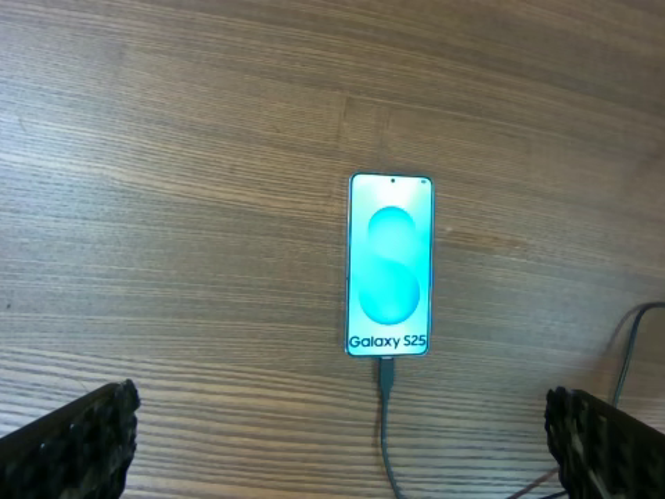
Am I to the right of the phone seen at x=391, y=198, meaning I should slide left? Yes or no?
No.
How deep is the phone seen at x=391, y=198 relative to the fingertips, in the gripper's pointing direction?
Estimated 10.5 in.
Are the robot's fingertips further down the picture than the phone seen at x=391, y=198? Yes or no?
Yes.
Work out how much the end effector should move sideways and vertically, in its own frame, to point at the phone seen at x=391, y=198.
Move the gripper 1.3 in right and 1.9 in down.
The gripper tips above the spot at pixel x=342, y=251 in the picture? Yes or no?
No.
